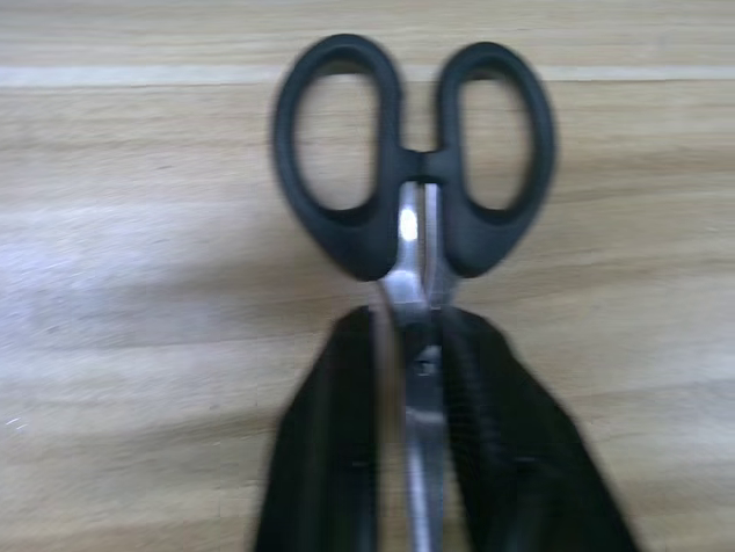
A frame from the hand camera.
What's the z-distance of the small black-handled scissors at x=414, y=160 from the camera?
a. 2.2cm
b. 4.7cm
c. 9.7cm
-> c
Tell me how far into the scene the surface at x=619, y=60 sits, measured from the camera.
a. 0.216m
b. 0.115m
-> b
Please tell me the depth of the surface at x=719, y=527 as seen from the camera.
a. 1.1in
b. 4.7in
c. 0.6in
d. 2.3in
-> b
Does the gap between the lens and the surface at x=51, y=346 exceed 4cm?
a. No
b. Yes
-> b
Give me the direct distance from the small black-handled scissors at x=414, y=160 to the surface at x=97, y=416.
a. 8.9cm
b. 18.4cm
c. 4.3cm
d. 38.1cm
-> a
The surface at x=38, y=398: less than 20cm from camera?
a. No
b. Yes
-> b
